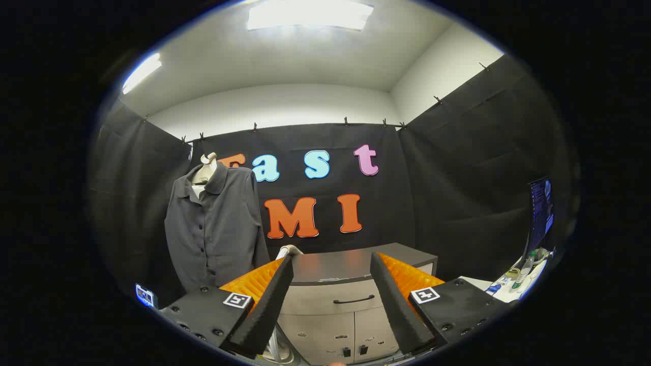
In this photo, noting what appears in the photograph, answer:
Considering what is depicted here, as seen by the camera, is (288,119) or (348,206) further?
(288,119)

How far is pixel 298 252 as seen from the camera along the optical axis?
748mm

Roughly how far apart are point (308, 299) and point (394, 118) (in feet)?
8.549

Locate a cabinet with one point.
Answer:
(351, 264)

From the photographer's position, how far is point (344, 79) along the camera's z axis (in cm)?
208.0

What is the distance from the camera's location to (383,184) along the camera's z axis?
54.09 inches

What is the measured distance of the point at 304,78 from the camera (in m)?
1.996

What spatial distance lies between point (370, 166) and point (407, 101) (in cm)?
161.4

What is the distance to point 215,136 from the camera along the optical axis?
135.3 cm

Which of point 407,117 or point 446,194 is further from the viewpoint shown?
point 407,117

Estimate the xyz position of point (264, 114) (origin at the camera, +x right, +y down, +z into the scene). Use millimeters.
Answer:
(-829, -1079, 1776)

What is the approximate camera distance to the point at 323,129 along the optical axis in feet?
4.777

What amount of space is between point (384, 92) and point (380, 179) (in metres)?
2.119

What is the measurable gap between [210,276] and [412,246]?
1.463 meters

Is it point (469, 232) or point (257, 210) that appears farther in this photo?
point (469, 232)

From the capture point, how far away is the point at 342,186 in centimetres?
132.3

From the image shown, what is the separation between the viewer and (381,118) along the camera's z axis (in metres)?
2.109

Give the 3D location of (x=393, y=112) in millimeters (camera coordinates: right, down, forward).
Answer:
(984, -1382, 2215)
